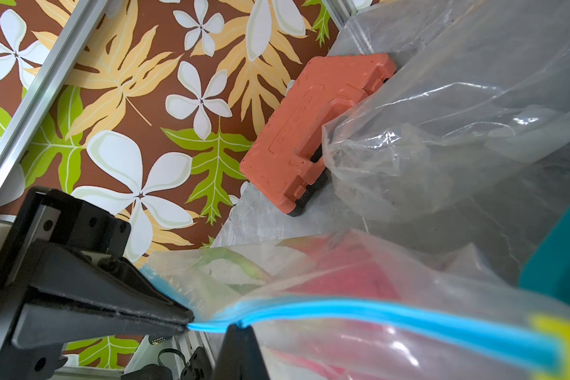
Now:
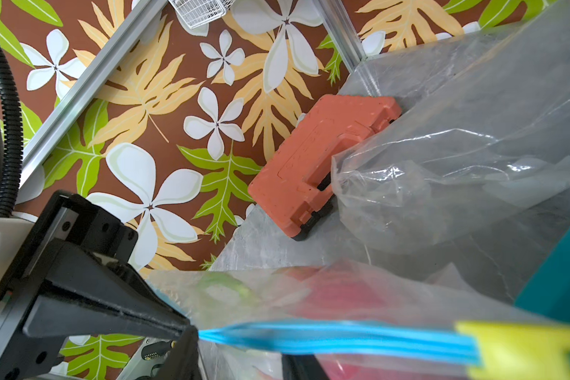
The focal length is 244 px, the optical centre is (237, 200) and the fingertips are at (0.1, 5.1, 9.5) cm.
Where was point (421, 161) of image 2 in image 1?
[419, 123]
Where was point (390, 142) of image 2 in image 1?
[384, 105]
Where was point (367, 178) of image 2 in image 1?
[361, 147]
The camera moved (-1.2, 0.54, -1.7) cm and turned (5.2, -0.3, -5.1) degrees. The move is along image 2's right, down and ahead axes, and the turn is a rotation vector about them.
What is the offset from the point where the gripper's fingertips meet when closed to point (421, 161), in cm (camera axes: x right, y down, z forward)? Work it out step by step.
In image 1: (419, 123)
Lens distortion: small
Corrected for the turn = (419, 123) rotated by (-5.2, 0.3, 5.1) degrees = (422, 163)
Disparity in y = 163 - 161 = 2 px, too small to triangulate
Estimated depth ≈ 22.7 cm
Right of the camera ≈ 17.2 cm
Down from the camera ≈ -3.4 cm
From the fingertips = (right, down, depth) - fingertips = (17.2, -3.4, 22.7) - (0.1, 5.1, 9.5) = (17.1, -8.5, 13.2) cm
Between the fingers? no
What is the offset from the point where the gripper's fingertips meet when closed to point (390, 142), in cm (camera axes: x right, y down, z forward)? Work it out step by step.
In image 1: (384, 105)
Lens distortion: small
Corrected for the turn = (384, 105) rotated by (-5.2, 0.3, 5.1) degrees = (388, 142)
Disparity in x = 388 - 390 = -2 px, too small to triangulate
Estimated depth ≈ 23.8 cm
Right of the camera ≈ 14.9 cm
Down from the camera ≈ -5.2 cm
From the fingertips = (right, down, depth) - fingertips = (14.9, -5.2, 23.8) - (0.1, 5.1, 9.5) = (14.8, -10.3, 14.3) cm
Between the fingers? no
